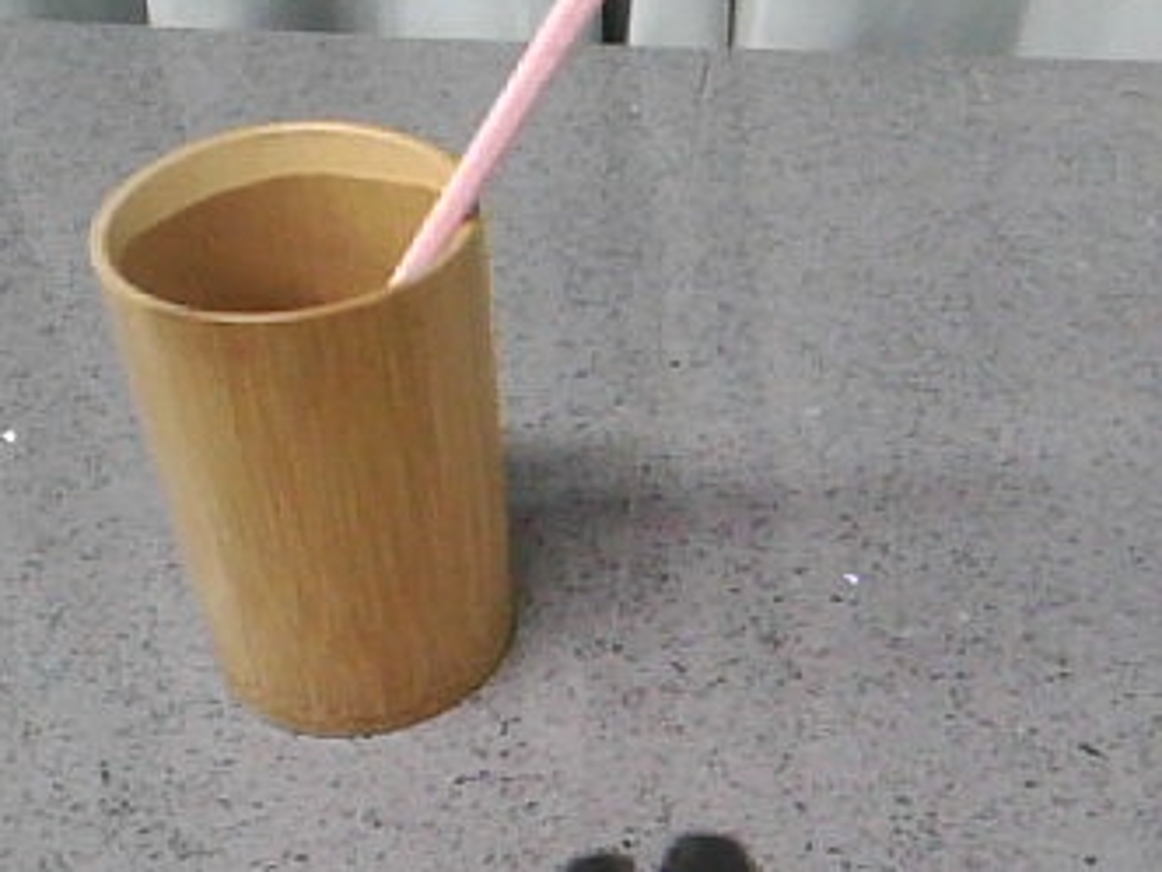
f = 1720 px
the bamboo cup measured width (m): 0.076
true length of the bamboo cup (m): 0.146
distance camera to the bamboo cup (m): 0.353
